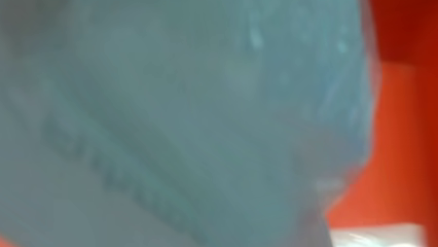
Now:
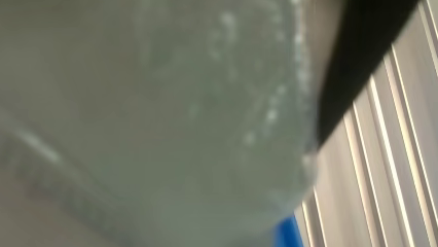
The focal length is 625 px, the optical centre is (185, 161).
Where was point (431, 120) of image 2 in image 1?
out of view
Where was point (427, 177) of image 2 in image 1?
out of view
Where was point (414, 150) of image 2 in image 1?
out of view
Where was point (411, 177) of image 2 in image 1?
out of view
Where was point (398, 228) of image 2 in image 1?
out of view
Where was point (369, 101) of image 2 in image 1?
out of view
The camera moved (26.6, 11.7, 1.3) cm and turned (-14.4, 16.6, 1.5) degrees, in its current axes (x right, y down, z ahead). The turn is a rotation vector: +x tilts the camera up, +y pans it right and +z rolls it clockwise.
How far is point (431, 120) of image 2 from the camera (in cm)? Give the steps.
Same point in image 1: out of view, so can't triangulate
Estimated depth ≈ 41.3 cm
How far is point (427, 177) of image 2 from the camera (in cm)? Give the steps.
Same point in image 1: out of view, so can't triangulate
Estimated depth ≈ 39.7 cm
